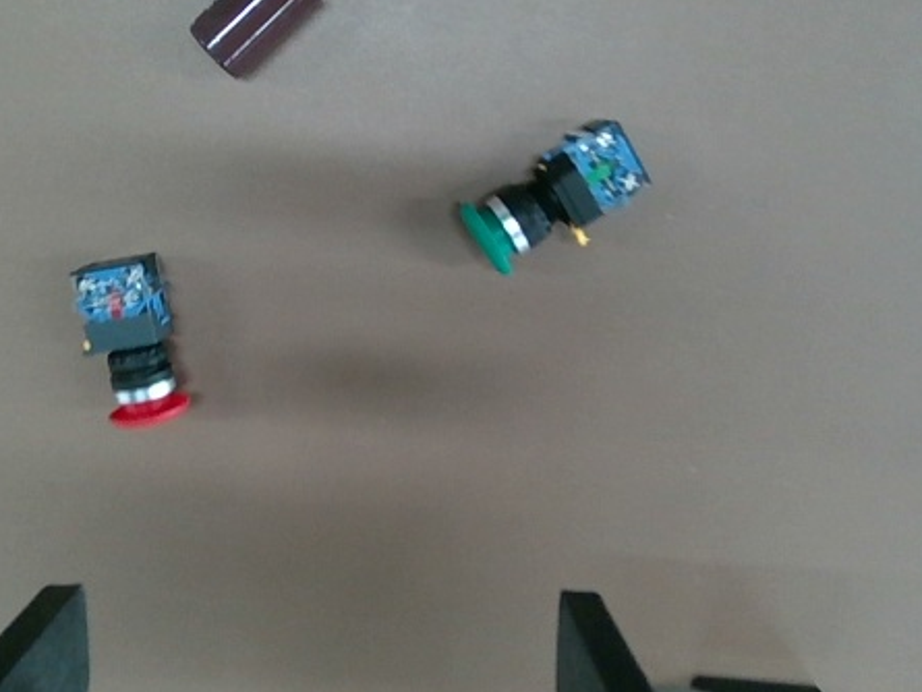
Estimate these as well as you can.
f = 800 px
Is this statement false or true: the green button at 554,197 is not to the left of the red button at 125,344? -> True.
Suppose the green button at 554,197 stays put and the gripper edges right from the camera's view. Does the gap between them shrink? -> Yes.
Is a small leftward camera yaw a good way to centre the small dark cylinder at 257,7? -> Yes.
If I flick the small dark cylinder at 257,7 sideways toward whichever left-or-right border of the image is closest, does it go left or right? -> Left.
